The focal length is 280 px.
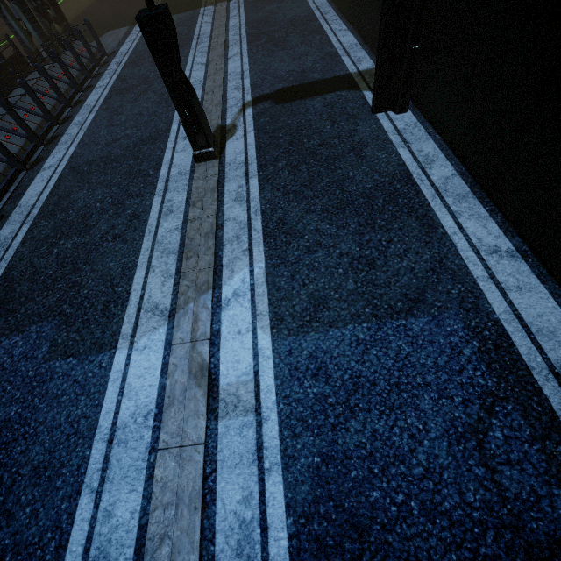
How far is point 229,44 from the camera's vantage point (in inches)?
422

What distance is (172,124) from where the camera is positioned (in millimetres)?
7645

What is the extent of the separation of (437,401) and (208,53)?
13149mm

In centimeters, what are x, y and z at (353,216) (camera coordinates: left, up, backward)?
(-123, 108, -471)

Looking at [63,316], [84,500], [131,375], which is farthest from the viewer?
[63,316]

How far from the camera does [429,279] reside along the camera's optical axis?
3.85 metres

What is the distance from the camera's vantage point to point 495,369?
3104 mm

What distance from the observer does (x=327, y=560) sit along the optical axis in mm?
2477

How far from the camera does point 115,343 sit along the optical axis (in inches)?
160

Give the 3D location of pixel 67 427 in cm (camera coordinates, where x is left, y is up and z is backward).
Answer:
(266, -183, -350)

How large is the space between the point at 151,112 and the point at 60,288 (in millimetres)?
6168

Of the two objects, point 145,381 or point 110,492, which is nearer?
point 110,492

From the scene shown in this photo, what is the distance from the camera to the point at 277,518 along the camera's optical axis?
2.69m

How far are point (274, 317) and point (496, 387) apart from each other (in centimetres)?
263

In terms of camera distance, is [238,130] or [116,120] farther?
[116,120]

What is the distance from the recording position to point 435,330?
11.3ft

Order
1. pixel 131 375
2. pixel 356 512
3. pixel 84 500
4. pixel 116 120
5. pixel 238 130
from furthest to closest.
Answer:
pixel 116 120 > pixel 238 130 > pixel 131 375 > pixel 84 500 > pixel 356 512

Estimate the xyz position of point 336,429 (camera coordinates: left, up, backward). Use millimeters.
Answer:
(-600, -1611, -3023)

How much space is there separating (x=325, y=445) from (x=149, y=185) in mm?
6047

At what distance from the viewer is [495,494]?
2.54 metres

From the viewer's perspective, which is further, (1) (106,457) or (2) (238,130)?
(2) (238,130)

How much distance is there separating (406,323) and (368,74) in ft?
23.8

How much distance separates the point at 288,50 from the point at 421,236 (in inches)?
347
